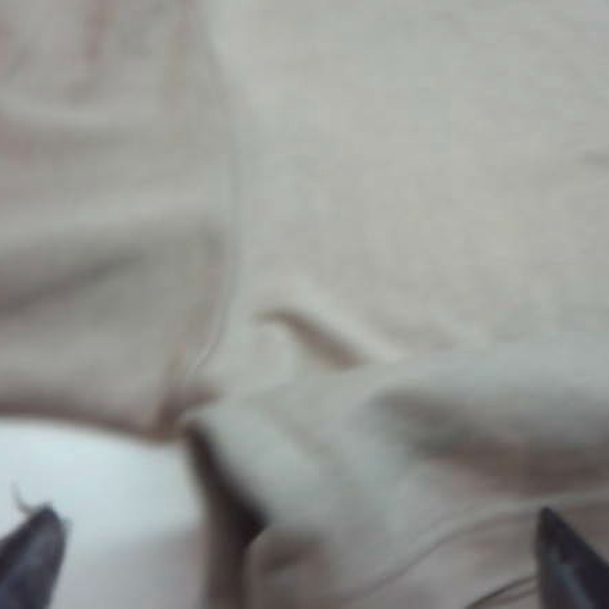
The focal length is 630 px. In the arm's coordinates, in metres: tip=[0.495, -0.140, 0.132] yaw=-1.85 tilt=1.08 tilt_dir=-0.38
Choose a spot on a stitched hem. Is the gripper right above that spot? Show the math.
Stitched hem: at (508, 527)
Where the gripper would land: (254, 590)
Error right in the image: about 0.068 m
Error up in the image: about 0.016 m
Image right, in the arm's axes = (cos(yaw), sin(yaw)) = (cos(-1.85), sin(-1.85)) = (-0.276, -0.961)
Image up, in the arm's axes = (-sin(yaw), cos(yaw)) = (0.961, -0.276)
Move = error right * image right + error up * image up = 0.068 * (-0.276, -0.961) + 0.016 * (0.961, -0.276) = (-0.003, -0.070) m
Target = tip + move = (0.495, -0.140) + (-0.003, -0.070) = (0.492, -0.210) m
Distance to move = sqrt((-0.003)^2 + (-0.070)^2) = 0.070 m
Lined up (within 0.02 m)? 0.070 >= 0.02, so no
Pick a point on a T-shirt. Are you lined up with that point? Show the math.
T-shirt: at (452, 219)
Where the gripper would land: (254, 590)
Error right in the image: about 0.061 m
Error up in the image: about 0.126 m
Image right, in the arm's axes = (cos(yaw), sin(yaw)) = (cos(-1.85), sin(-1.85)) = (-0.276, -0.961)
Image up, in the arm's axes = (-sin(yaw), cos(yaw)) = (0.961, -0.276)
Move = error right * image right + error up * image up = 0.061 * (-0.276, -0.961) + 0.126 * (0.961, -0.276) = (0.104, -0.093) m
Target = tip + move = (0.495, -0.140) + (0.104, -0.093) = (0.599, -0.233) m
Distance to move = sqrt(0.104^2 + (-0.093)^2) = 0.140 m
Lined up (within 0.02 m)? 0.140 >= 0.02, so no
